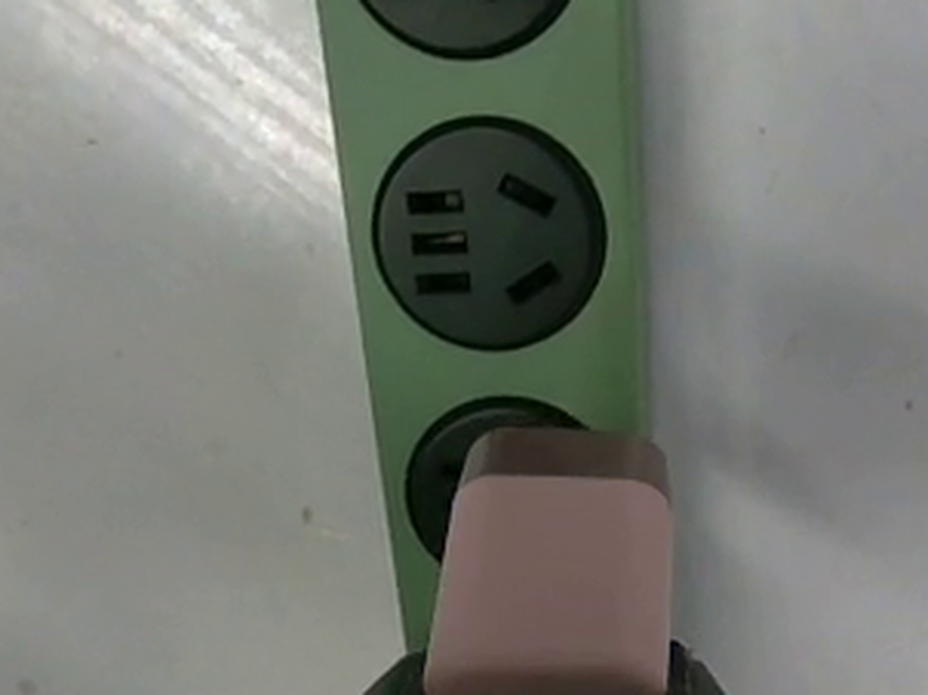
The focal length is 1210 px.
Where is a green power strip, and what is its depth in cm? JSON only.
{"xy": [477, 72], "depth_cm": 17.7}
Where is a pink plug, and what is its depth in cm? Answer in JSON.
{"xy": [557, 607], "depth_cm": 13.0}
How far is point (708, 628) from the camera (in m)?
0.25
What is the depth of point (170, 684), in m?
0.27
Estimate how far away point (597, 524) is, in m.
0.14
